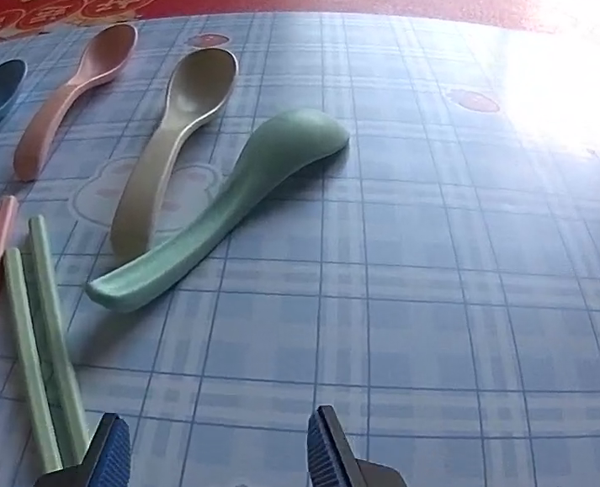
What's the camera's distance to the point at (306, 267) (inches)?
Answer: 7.4 in
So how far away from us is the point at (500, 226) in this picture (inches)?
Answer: 8.1 in
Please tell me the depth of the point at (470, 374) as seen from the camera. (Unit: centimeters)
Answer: 15.5 cm
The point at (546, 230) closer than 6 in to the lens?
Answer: Nope
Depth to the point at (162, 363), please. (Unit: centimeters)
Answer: 15.7 cm
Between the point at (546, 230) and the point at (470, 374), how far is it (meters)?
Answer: 0.085 m
